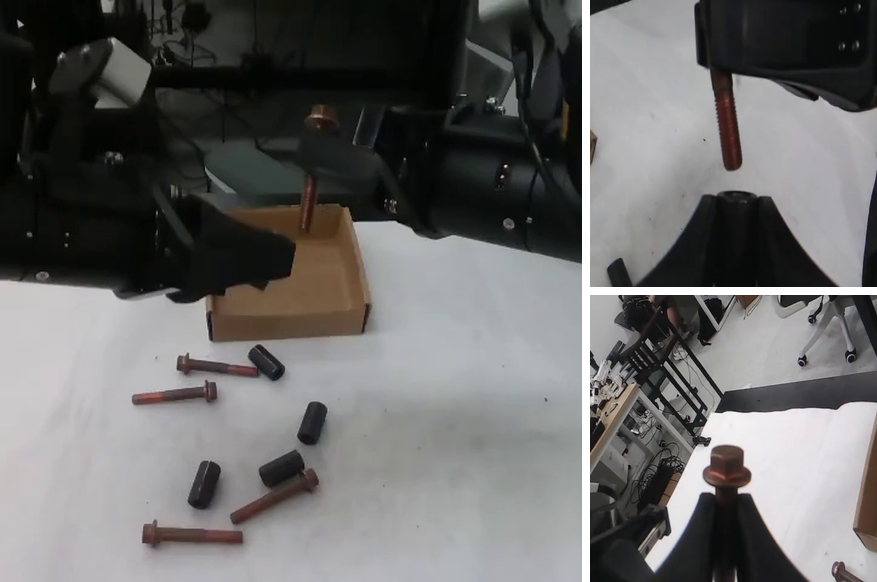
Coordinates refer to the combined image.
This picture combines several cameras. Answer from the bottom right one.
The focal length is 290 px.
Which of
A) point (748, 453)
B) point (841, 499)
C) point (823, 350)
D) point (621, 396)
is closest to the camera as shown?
point (841, 499)

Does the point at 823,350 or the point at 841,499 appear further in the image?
the point at 823,350

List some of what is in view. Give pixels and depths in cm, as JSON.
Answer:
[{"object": "copper-coloured bolt", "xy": [727, 469], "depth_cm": 9.4}]

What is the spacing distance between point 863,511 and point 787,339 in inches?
73.08

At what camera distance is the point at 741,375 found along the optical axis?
83.76 inches

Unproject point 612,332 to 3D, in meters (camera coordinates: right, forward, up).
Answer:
(-1.148, 2.769, 1.001)

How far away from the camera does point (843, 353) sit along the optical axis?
1593 millimetres

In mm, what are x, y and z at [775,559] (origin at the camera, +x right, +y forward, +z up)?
(10, 72, -29)

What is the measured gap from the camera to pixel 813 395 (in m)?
0.560

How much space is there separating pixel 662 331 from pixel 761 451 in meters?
1.424

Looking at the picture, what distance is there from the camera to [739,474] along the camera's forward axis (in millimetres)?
96

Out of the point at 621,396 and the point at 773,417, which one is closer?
the point at 773,417

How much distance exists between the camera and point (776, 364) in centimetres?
193.2

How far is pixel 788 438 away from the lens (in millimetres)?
529

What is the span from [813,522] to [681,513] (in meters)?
0.303

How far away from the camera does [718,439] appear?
26.55 inches

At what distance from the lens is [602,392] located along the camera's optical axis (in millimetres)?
1304

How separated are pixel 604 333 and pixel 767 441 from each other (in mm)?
2695
